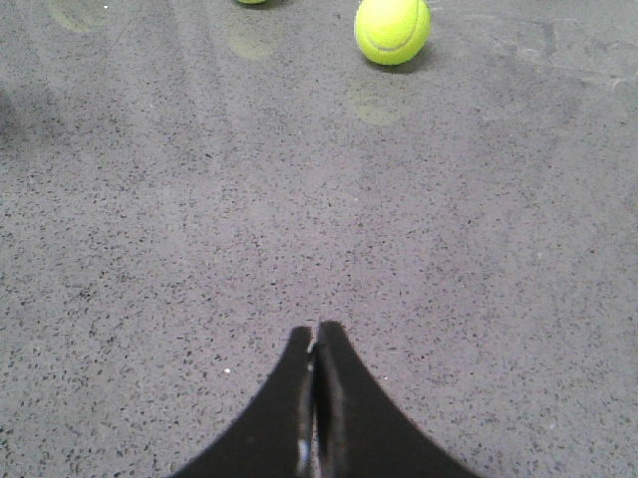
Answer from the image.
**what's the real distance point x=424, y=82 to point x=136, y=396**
13.9 in

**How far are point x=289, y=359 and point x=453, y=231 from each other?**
9.8 in

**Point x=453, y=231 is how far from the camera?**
12.8 in

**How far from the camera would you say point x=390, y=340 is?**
10.5 in

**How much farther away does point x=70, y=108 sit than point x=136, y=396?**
6.0 in

